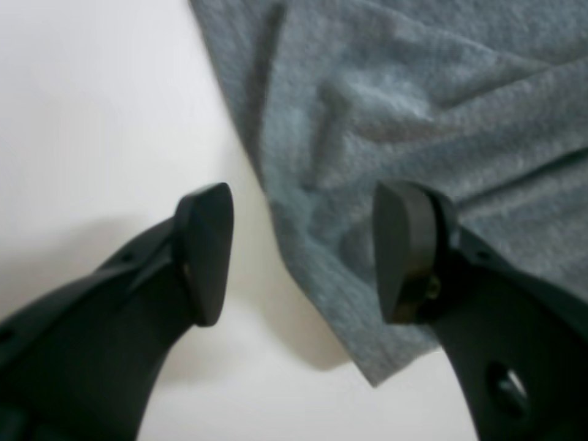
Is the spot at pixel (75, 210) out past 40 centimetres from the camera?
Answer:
no
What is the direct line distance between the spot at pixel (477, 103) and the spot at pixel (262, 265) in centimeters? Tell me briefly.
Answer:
approx 13.6 centimetres
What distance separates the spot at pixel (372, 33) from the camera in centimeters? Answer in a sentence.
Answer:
The camera is 16.0 centimetres from the spot at pixel (372, 33).
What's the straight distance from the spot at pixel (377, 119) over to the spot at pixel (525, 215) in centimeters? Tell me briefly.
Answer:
approx 8.7 centimetres
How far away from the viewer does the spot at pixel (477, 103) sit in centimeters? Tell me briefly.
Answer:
Around 15.3 centimetres.
